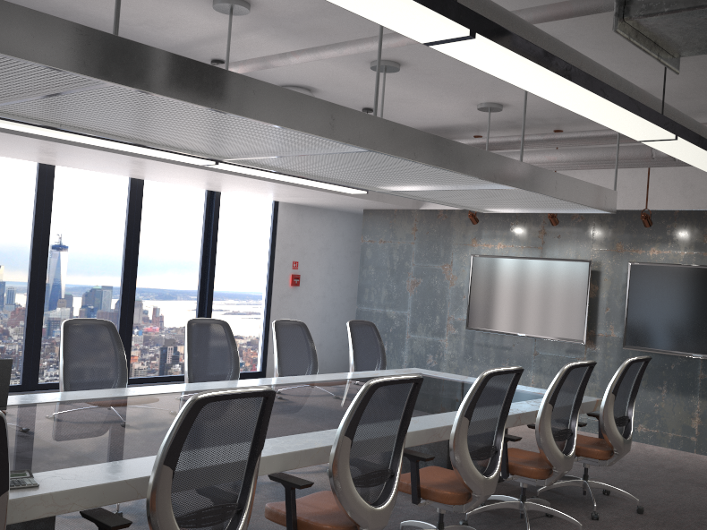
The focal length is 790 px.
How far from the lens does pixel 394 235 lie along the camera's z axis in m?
11.0

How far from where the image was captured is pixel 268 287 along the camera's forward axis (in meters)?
11.3

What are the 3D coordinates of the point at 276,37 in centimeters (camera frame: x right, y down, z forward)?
(-58, -173, 603)

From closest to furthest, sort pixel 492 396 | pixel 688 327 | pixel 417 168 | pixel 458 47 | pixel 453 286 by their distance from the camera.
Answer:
pixel 458 47 → pixel 492 396 → pixel 417 168 → pixel 688 327 → pixel 453 286

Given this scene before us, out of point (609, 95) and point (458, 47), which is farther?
point (609, 95)

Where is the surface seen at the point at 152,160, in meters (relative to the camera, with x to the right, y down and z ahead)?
(-1.92, -1.00, 7.62)

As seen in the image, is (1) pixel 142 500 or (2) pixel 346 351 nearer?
(1) pixel 142 500

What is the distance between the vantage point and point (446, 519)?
5.33 metres

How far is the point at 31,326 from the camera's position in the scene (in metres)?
8.79

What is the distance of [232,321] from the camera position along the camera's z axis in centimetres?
1085

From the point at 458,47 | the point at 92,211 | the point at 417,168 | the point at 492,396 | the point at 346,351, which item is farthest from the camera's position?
the point at 346,351

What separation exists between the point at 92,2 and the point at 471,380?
425cm

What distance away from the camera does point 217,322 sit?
638cm

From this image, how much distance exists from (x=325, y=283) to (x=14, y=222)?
4.83 metres

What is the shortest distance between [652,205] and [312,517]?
630 centimetres

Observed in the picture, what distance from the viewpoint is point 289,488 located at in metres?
3.64

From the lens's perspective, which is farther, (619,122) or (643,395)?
(643,395)

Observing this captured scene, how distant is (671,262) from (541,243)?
1.57m

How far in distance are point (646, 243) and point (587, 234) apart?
2.31 ft

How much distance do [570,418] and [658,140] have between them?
6.46 feet

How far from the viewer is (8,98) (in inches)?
149

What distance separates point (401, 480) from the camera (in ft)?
14.7

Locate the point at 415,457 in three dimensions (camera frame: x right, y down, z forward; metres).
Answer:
(0.34, 1.05, 4.31)
